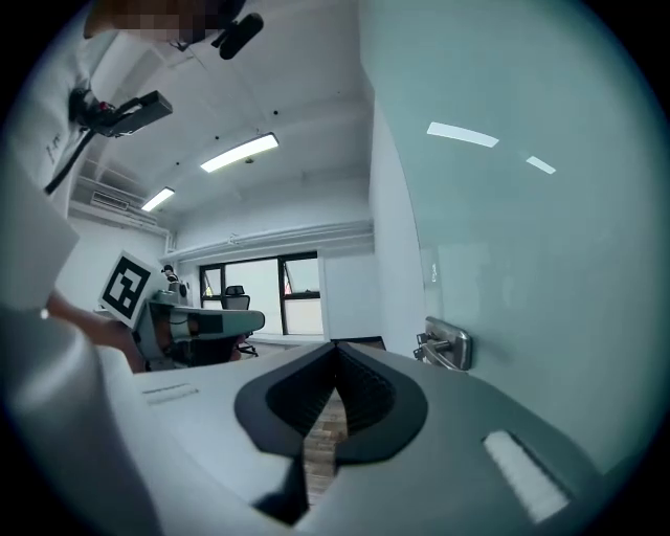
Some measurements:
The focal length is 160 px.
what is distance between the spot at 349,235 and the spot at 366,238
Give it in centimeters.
Straight line: 32.1 cm.

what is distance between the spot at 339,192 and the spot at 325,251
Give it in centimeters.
Straight line: 110.3 cm.

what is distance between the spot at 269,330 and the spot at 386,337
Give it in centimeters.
Straight line: 229.9 cm.

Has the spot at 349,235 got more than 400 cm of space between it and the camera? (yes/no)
no

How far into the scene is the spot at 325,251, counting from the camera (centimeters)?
Looks like 273.9 cm.

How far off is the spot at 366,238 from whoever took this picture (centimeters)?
Roughly 266.1 cm.

